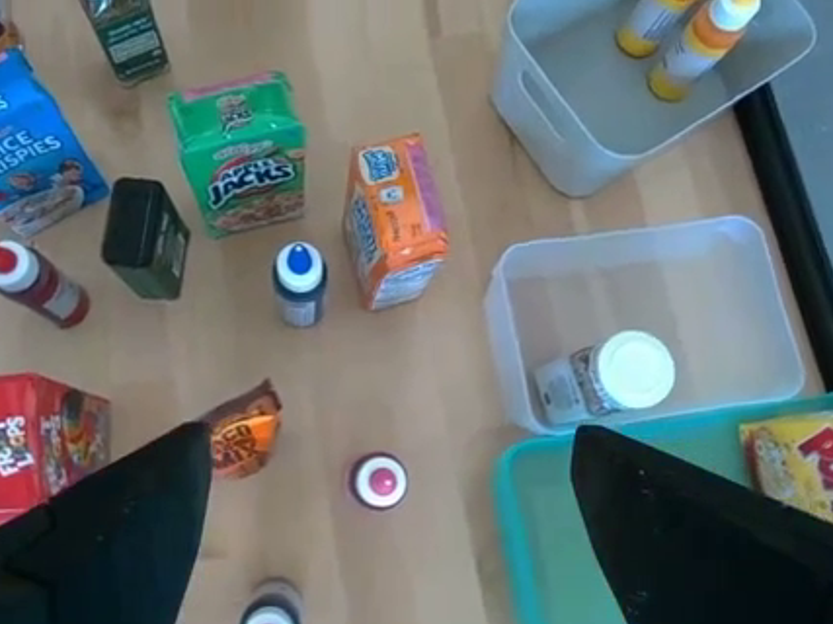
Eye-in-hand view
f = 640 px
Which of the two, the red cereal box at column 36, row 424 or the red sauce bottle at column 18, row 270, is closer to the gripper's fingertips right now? red cereal box
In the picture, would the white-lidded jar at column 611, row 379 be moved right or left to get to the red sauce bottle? left
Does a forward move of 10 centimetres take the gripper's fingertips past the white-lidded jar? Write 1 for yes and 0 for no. 0
